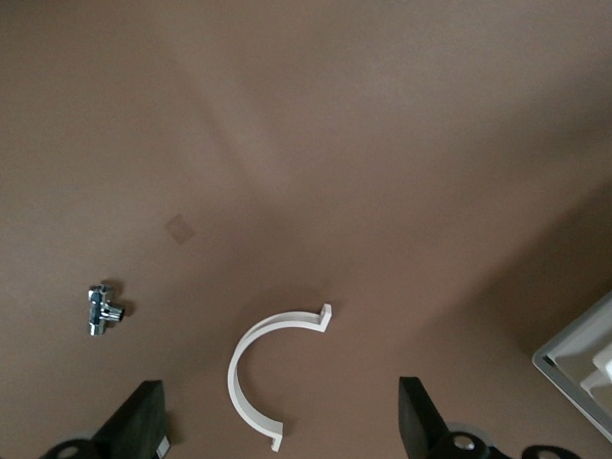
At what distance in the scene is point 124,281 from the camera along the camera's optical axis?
0.46 m

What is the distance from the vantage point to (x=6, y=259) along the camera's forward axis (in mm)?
452

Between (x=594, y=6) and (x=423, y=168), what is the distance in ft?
0.78

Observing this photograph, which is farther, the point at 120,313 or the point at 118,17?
the point at 120,313

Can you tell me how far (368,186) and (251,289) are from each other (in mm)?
180

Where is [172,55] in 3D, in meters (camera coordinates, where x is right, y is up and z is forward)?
(-0.139, 0.181, 0.414)

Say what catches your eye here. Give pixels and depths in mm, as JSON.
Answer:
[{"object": "white C-shaped clip", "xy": [233, 378], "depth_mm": 472}, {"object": "small metal fitting", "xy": [103, 309], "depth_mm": 452}]

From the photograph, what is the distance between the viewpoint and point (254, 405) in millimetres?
496

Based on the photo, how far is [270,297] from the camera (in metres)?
0.47

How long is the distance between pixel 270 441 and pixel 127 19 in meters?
0.52

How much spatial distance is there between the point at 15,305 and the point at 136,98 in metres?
0.28

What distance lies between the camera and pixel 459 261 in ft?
1.53

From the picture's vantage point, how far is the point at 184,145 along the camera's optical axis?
0.43 meters

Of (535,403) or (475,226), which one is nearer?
(475,226)

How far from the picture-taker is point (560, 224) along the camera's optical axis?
1.507 feet

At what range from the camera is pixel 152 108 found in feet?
1.39

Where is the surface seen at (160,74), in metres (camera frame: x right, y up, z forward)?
(-0.152, 0.163, 0.417)

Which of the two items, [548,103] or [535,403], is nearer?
[548,103]
